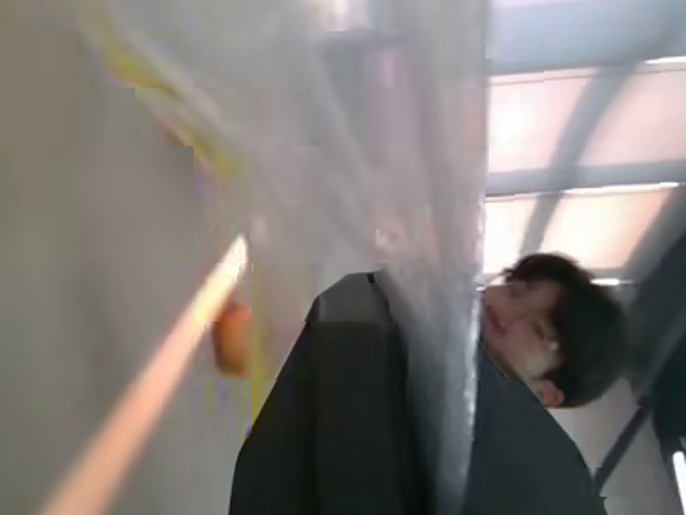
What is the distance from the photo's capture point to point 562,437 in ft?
0.227

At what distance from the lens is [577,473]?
67 millimetres

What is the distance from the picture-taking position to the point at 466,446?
0.067m

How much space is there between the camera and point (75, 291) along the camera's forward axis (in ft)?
0.837

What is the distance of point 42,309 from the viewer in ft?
0.760

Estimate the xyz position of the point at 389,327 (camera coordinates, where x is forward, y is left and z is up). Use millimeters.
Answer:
(78, -5, -8)

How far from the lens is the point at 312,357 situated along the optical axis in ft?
0.242

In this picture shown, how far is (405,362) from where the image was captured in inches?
3.01

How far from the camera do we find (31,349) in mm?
222

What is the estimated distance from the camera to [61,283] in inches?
9.61
